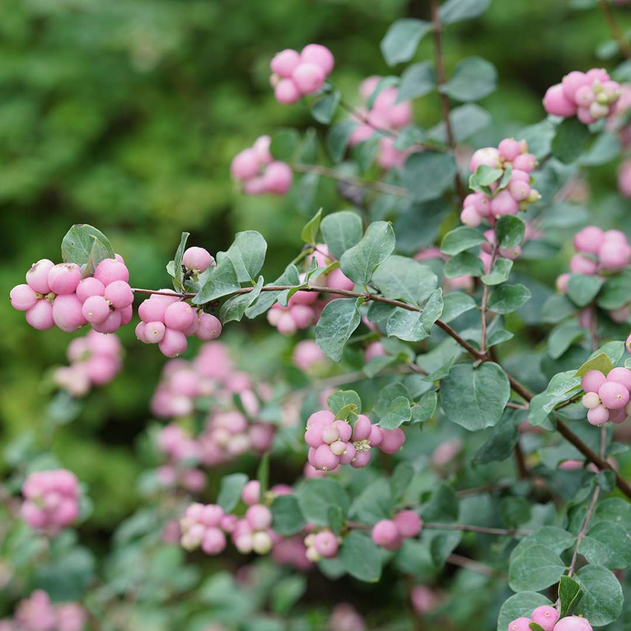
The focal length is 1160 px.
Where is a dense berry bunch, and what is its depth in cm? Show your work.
Position in the image: (76, 296)
Edges: (10, 296), (132, 296)
Size in the image = 132 - 10 = 122 px
Real size ~ 3.5 cm
Distance from the camera = focal length * real size / size in the image = 1160 * 3.5 / 122 = 33.3 cm
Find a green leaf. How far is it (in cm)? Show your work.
Position in the image: (475, 395)
Edges: (444, 411), (506, 378)
Size in the image = sqrt((506 - 444)**2 + (411 - 378)**2) = 70 px
Real size ~ 2.2 cm
Distance from the camera = focal length * real size / size in the image = 1160 * 2.2 / 70 = 36.5 cm
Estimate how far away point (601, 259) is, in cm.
43.0
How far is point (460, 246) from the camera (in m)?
0.379
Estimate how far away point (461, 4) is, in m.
0.486
